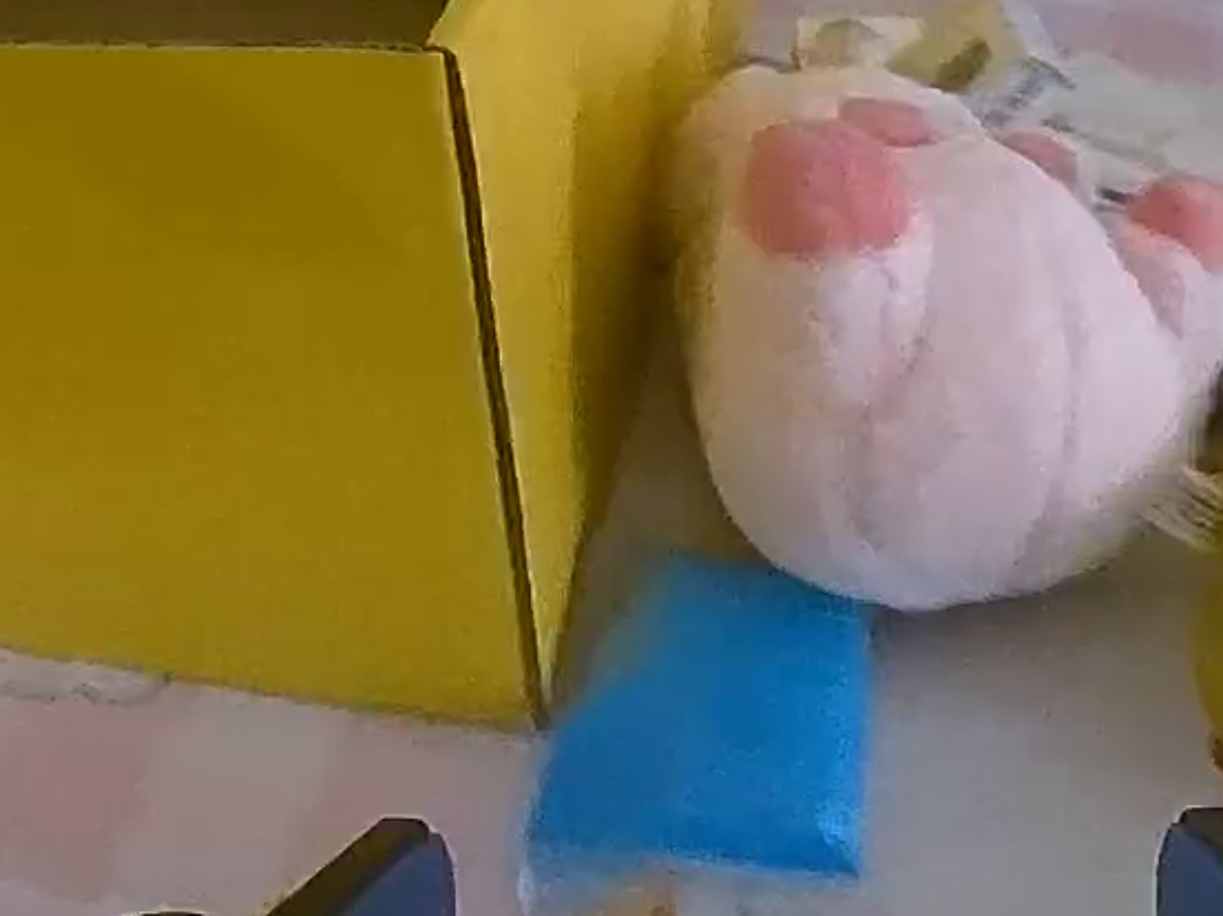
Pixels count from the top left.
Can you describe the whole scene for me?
A yellow box stands on the left, and a pale plush item with pink patches sits on the right. A blue packet lies on the pale surface in front of them, with some packaging in the background. The dark tips of a gripper show at the bottom edge.
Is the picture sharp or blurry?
The picture is rather soft and blurry, with little fine detail.
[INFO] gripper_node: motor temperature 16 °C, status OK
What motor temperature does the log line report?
The log line reports a motor temperature of 16 °C.
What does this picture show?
It shows a gripper's view of a yellow box, a pale plush item with pink patches and a blue packet on a light surface.
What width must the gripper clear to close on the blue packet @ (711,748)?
About 0.048 meters
